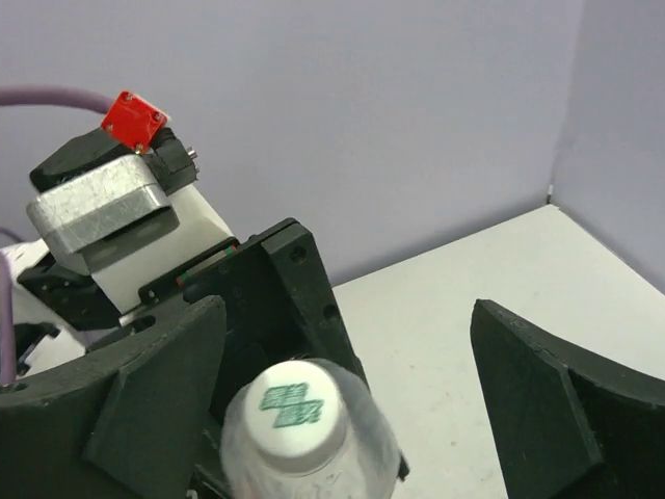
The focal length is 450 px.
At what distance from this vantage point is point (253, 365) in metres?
0.231

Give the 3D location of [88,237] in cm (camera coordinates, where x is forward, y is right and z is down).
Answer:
(16.1, -8.5, -0.4)

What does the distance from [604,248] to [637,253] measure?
6.6 cm

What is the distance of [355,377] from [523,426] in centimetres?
9.5

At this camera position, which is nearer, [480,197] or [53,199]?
[53,199]

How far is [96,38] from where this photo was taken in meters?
0.519

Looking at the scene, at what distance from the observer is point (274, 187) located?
720 mm

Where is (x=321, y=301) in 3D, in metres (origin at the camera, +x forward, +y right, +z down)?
(0.214, -0.005, 0.025)

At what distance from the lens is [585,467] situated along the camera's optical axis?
0.241ft

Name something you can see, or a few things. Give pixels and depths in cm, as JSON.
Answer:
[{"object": "white cap", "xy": [291, 424], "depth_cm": 13.0}]

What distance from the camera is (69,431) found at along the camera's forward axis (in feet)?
0.227

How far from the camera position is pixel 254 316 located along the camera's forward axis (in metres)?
0.223

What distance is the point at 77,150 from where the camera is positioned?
24.0cm

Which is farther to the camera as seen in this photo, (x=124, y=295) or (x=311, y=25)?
(x=311, y=25)

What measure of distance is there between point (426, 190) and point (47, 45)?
59.9 centimetres

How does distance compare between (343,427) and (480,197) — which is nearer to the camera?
(343,427)

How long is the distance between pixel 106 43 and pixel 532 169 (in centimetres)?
76.9

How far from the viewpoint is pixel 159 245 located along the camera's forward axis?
0.199 meters
